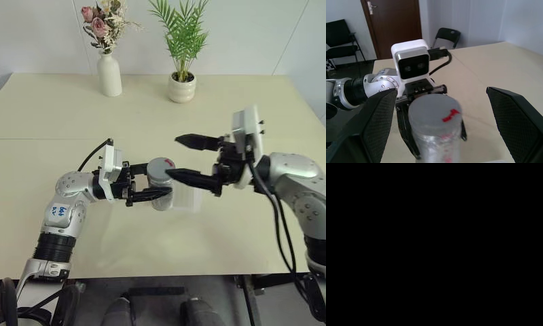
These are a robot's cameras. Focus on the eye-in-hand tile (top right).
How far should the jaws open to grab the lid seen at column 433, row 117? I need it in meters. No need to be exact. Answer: roughly 0.04 meters
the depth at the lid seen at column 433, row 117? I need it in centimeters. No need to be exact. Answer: 11 centimeters from the camera.
